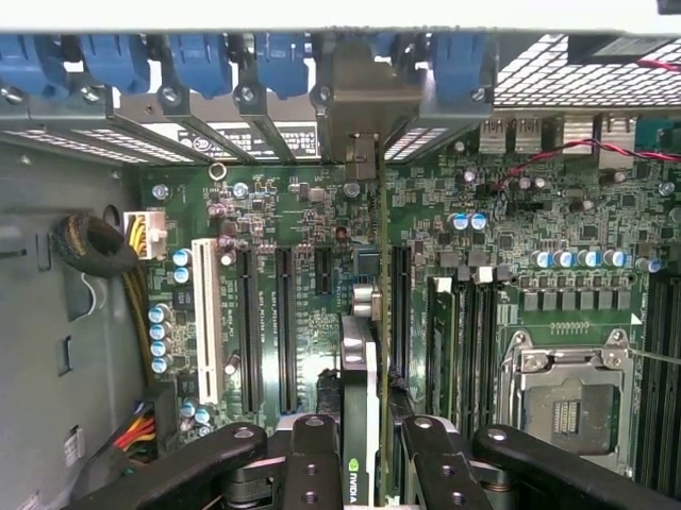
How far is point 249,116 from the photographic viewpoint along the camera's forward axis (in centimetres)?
11.4

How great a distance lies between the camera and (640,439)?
0.783ft

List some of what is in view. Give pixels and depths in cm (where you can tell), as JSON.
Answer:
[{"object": "gpu", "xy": [362, 425]}, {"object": "motherboard", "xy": [319, 233], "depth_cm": 22.2}]

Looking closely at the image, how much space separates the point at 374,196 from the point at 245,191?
0.067m

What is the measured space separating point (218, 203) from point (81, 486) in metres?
0.138

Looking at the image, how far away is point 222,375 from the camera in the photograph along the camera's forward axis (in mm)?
226

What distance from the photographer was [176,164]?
0.208m

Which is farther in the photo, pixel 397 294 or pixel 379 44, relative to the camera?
pixel 397 294

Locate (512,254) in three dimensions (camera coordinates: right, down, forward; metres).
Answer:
(0.093, -0.003, 0.226)

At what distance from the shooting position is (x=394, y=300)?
0.224 meters

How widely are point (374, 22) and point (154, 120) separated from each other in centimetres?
8.6

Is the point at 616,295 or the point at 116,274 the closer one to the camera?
the point at 116,274

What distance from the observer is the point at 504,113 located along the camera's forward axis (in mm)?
190

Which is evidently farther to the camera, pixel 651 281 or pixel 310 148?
pixel 651 281

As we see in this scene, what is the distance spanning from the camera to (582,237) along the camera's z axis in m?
0.225

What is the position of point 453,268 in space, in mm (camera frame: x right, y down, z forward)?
(61, 5, 224)

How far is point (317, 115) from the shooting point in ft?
0.385

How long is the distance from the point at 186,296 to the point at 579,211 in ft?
0.692
